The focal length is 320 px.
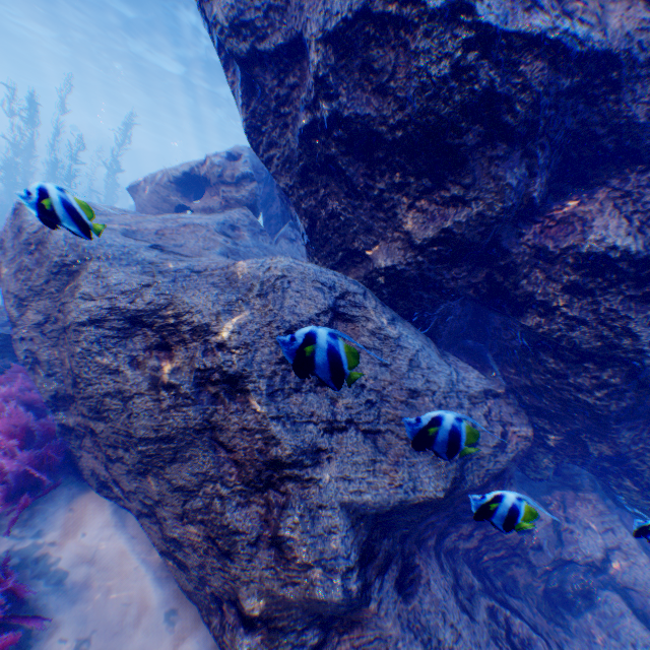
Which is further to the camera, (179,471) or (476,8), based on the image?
(179,471)

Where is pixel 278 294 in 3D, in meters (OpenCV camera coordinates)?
(-0.47, -0.32, 3.34)

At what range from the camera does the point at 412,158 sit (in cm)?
311

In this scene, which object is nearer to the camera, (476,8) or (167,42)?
(476,8)

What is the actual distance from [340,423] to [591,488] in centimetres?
500

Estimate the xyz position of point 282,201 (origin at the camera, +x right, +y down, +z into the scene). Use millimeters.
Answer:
(-753, -2204, 5805)

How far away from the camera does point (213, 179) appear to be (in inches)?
243

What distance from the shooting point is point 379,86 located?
9.46 ft

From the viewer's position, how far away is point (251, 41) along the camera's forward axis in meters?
3.18

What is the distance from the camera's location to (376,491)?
3.07 m

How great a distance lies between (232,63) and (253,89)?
516 mm

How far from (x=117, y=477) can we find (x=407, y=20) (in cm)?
539

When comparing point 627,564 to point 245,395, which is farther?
point 627,564

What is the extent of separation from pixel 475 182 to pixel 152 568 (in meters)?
5.35

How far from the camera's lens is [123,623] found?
10.4 feet

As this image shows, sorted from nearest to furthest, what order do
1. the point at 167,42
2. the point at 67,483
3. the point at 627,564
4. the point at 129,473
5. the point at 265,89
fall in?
the point at 265,89, the point at 129,473, the point at 67,483, the point at 627,564, the point at 167,42

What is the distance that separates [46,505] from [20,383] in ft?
6.87

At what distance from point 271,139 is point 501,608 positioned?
6375mm

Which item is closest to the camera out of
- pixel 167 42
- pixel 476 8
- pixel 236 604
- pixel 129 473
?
pixel 476 8

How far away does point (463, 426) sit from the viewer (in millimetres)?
2678

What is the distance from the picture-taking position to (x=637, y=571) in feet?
16.0

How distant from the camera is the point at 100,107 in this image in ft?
148

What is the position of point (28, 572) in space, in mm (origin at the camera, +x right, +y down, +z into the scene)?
(-3064, 2559, 3363)
